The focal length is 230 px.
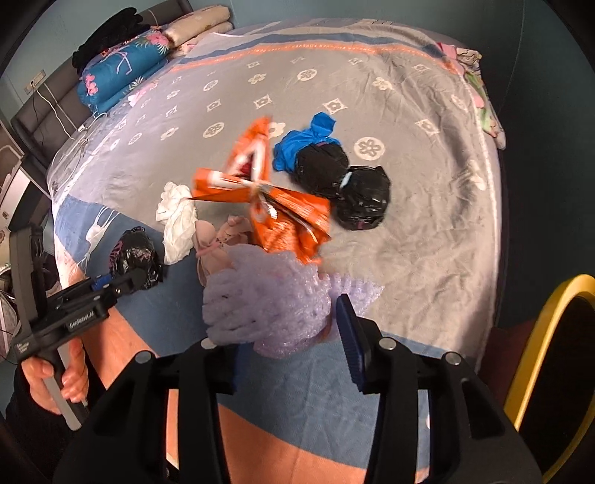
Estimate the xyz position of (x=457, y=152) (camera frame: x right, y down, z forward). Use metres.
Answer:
(0.226, -0.128, 0.249)

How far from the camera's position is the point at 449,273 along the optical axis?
19.0 cm

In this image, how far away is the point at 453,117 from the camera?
0.264 metres

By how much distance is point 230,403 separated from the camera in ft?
0.554

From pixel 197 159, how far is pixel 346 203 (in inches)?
10.81

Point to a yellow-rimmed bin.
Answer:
(539, 335)

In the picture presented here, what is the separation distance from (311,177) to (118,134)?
30.10 inches

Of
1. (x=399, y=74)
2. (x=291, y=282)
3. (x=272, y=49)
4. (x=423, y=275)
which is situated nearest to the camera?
(x=291, y=282)

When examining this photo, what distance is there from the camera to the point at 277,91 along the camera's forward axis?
1.287 ft

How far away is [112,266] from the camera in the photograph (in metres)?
0.190

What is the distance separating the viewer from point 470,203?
0.691ft

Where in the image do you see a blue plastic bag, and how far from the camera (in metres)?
[303,142], 0.272 metres

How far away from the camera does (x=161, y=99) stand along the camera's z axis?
0.530m

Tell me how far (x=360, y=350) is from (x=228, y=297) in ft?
0.203

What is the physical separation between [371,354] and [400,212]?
197mm

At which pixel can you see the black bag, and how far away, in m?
(135, 257), 0.192 m

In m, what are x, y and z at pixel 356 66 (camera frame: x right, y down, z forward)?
(0.125, -0.380, 0.378)

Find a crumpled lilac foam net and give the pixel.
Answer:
(267, 305)

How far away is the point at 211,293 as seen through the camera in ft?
0.324

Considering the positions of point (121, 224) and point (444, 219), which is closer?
point (444, 219)

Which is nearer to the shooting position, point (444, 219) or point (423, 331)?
point (423, 331)

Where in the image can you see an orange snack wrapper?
(275, 201)
